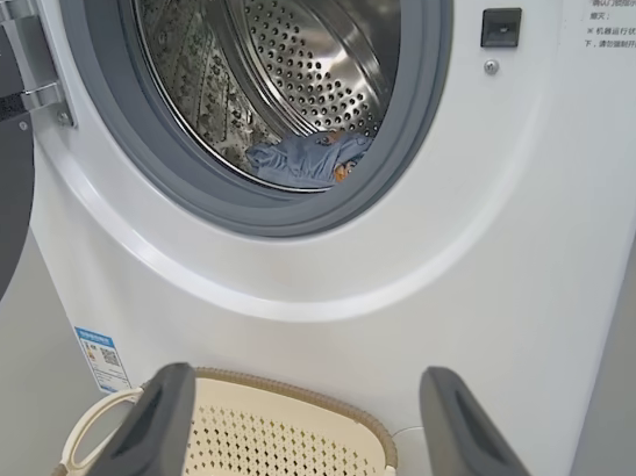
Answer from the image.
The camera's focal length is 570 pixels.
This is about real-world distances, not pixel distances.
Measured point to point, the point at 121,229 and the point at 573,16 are 16.3 in apart.
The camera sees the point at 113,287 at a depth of 23.0 in.
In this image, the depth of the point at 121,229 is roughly 21.4 in.
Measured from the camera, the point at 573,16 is 11.7 in away.
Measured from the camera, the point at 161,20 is 20.7 in away.
